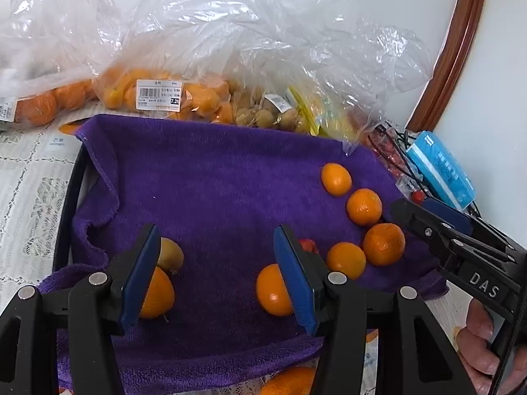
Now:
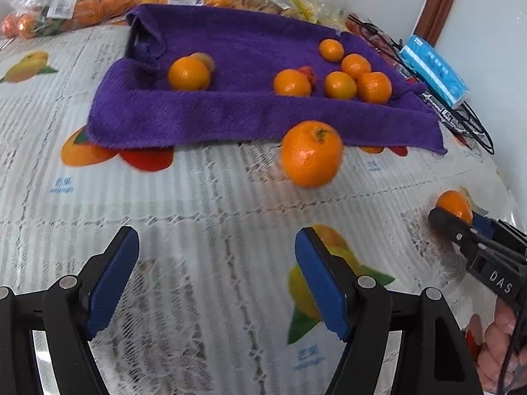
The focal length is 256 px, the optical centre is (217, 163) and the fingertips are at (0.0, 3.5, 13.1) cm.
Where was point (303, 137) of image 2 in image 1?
out of view
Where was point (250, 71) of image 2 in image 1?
[233, 244]
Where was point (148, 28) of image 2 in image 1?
[98, 167]
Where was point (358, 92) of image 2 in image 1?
[367, 259]
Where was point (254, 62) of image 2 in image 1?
[238, 223]
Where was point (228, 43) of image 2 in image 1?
[207, 183]
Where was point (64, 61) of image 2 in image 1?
out of view
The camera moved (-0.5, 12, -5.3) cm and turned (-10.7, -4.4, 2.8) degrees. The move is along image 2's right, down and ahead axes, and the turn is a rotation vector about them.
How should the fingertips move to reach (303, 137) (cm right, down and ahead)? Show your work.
Match in image 1: out of view, so can't triangulate
Depth by eye ≈ 15.1 cm
Right of the camera ≈ 5.3 cm
Down from the camera ≈ -1.6 cm
From the fingertips = (right, down, depth) - fingertips = (5.3, -1.6, 15.1) - (0.0, 3.5, 13.1) = (5.3, -5.1, 2.0) cm
Is that point where the fingertips would close? no
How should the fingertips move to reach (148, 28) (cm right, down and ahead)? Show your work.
Match in image 1: (98, 167)
Lens distortion: too large to triangulate
Depth by eye ≈ 24.4 cm
Right of the camera ≈ -7.6 cm
Down from the camera ≈ -14.8 cm
From the fingertips = (right, down, depth) - fingertips = (-7.6, -14.8, 24.4) - (0.0, 3.5, 13.1) = (-7.6, -18.3, 11.3) cm
Is that point where the fingertips would close? no
